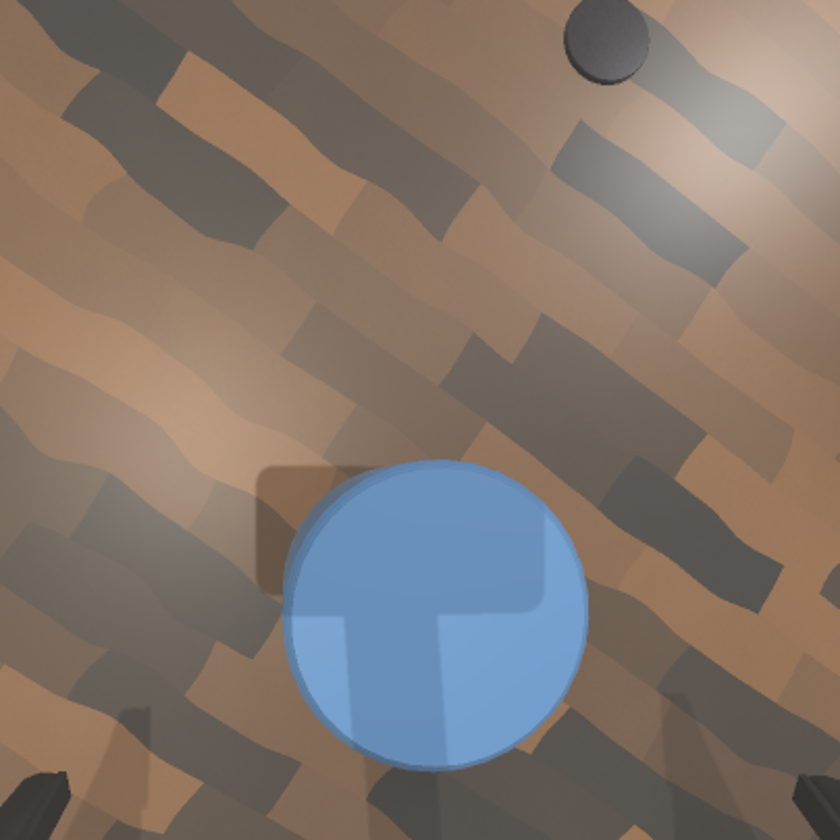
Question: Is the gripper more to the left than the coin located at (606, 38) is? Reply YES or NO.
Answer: YES

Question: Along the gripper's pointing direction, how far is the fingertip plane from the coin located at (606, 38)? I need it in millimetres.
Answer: Approx. 97 mm.

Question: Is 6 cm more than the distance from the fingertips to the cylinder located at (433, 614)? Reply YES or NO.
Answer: YES

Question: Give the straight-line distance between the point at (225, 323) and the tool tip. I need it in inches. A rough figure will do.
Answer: Roughly 4 in.

